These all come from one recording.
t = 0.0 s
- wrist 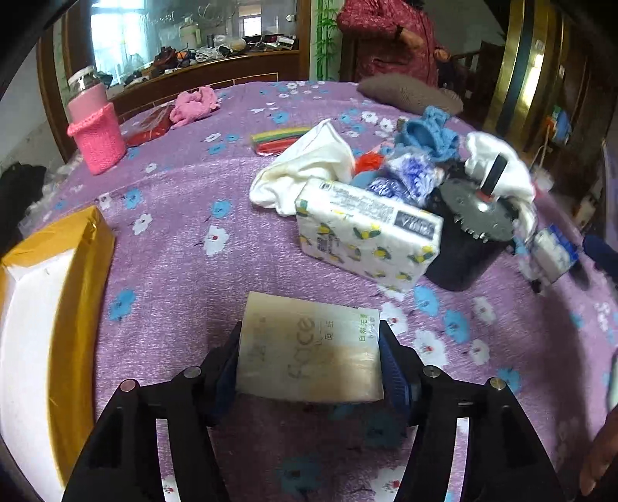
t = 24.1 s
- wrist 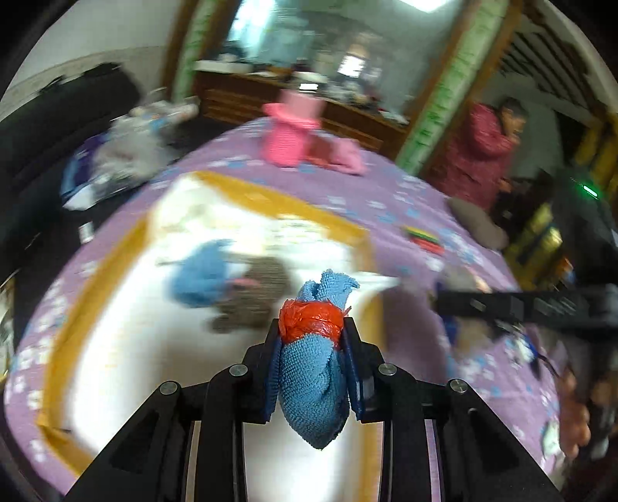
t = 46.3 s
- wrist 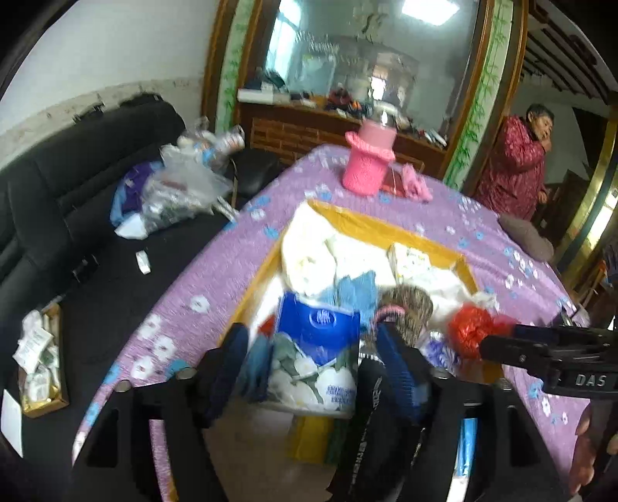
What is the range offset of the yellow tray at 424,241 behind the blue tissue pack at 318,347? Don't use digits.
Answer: one hundred fifty millimetres
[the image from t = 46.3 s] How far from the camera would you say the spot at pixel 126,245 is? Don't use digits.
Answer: six hundred thirty-eight millimetres
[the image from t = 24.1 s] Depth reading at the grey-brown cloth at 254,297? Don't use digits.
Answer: one hundred seventy-four millimetres
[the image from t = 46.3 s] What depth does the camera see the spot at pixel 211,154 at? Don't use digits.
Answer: eight hundred eighty-four millimetres
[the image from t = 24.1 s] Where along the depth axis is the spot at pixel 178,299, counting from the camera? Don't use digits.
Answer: one hundred seventy-eight millimetres
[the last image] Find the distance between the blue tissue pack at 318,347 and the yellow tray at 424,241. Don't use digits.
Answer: two hundred twenty-one millimetres
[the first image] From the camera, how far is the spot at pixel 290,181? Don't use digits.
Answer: one hundred sixty-two millimetres
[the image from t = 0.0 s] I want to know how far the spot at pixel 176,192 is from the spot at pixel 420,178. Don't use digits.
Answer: one hundred ninety-seven millimetres
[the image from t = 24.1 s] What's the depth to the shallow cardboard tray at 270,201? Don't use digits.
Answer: two hundred seventy-seven millimetres
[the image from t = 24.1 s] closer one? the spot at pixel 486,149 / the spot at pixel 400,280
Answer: the spot at pixel 400,280
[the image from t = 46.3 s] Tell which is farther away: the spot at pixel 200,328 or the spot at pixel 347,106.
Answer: the spot at pixel 347,106
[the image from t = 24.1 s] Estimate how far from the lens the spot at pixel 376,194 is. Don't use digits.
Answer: four hundred seventy-seven millimetres
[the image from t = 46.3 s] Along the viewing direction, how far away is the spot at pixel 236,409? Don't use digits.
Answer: one hundred thirty-five millimetres
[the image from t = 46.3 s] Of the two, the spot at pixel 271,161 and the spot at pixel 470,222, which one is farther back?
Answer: the spot at pixel 271,161
